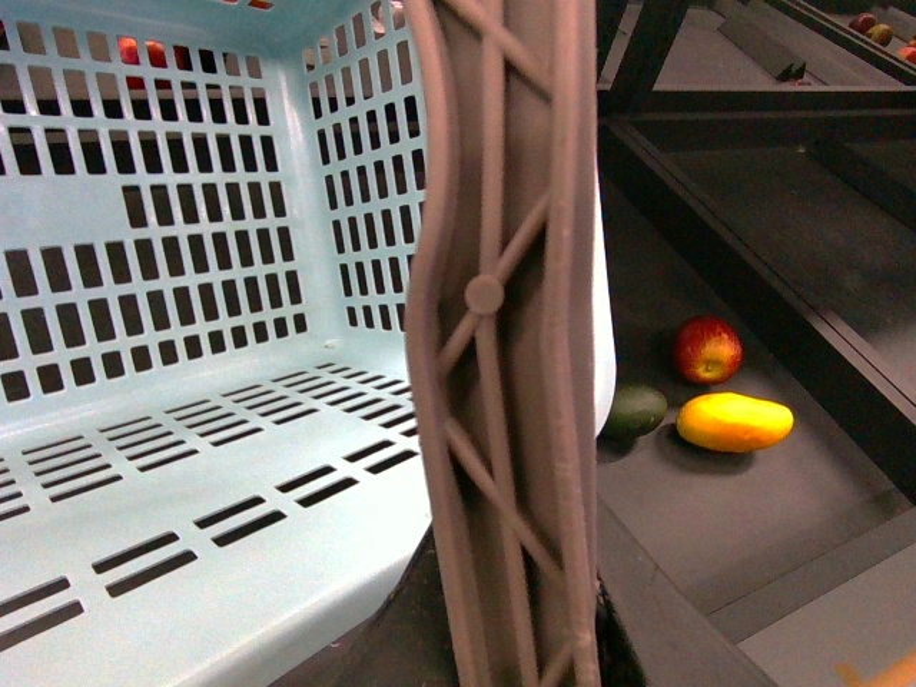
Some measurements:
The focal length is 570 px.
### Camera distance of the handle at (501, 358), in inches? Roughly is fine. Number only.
3

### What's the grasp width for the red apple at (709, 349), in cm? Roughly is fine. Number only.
8

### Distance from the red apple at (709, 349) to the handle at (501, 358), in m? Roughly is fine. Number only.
0.68

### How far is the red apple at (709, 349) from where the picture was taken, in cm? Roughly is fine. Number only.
68

